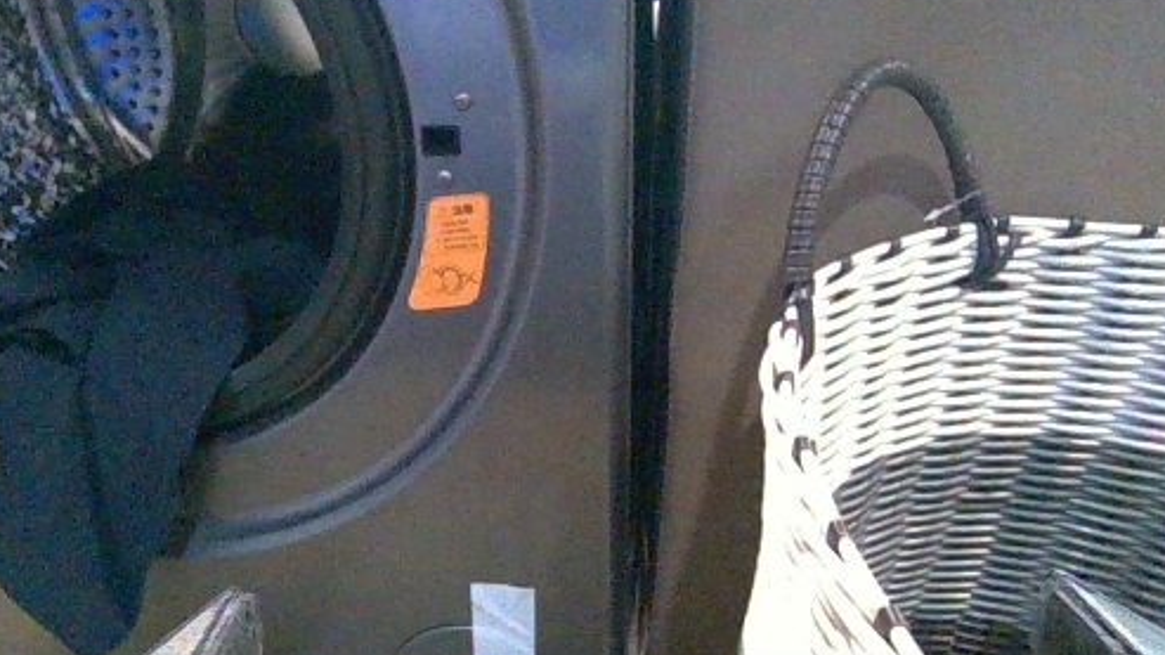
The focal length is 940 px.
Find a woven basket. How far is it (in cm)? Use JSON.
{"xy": [1014, 403], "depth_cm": 45.5}
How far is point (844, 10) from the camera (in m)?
0.340
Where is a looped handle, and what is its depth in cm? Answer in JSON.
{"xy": [884, 74], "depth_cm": 34.6}
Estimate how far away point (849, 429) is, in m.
0.456
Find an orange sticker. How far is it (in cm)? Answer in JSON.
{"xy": [447, 284], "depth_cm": 43.7}
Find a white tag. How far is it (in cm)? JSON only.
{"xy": [502, 606], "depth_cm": 53.9}
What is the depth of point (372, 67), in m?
0.386
